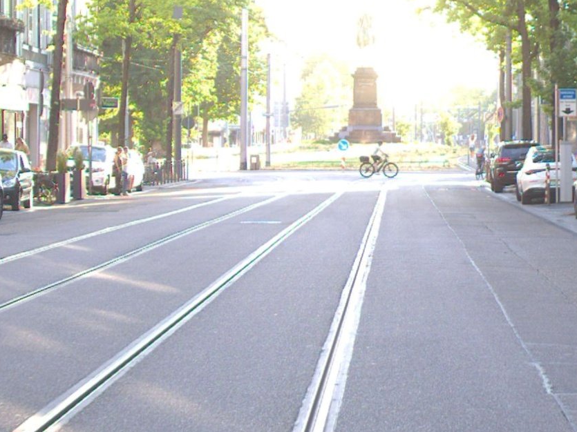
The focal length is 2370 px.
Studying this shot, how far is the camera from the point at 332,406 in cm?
1368

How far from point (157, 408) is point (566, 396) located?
253 centimetres

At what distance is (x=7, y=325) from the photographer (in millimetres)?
19469

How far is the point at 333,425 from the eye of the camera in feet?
42.9

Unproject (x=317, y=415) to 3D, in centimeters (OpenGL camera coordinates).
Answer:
(16, -110, -1323)

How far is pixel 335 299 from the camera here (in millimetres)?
22744

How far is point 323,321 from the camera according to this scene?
20.0m

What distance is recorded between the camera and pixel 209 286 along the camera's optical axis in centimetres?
2479

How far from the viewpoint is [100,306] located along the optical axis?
21.3 meters

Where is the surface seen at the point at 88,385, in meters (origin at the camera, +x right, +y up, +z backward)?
(-1.24, -1.04, -14.75)

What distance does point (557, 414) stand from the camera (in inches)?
524

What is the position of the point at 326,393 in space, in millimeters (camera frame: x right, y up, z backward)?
(228, -1069, -14348)

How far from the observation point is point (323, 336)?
18510 millimetres
